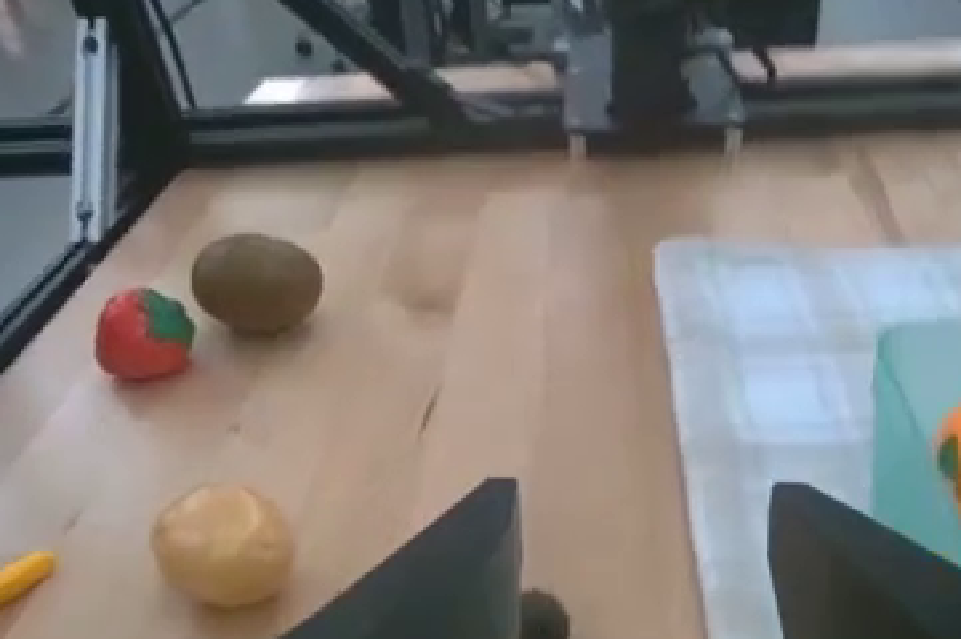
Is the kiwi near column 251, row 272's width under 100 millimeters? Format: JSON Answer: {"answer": true}
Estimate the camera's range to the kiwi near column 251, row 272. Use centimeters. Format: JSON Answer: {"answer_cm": 42.8}
